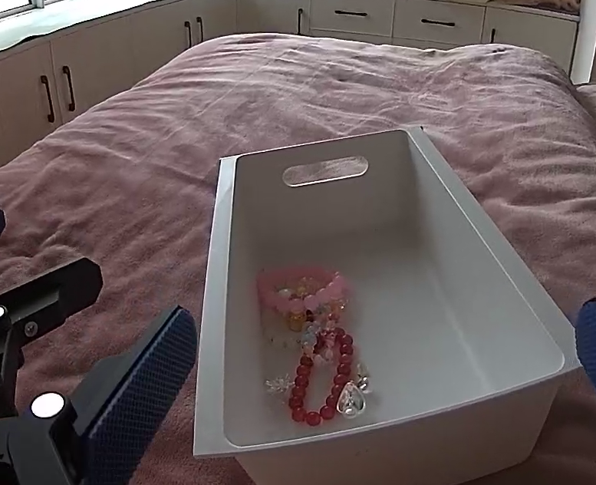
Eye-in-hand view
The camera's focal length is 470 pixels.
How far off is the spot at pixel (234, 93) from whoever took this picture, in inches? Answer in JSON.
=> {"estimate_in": 29.4}
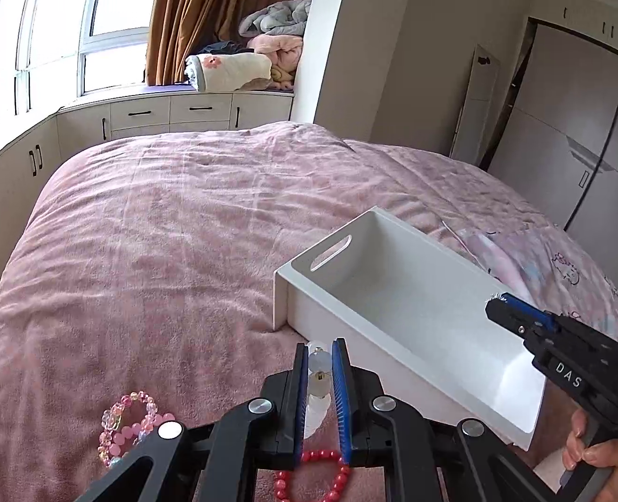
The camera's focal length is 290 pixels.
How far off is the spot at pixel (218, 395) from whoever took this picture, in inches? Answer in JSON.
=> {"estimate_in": 9.6}
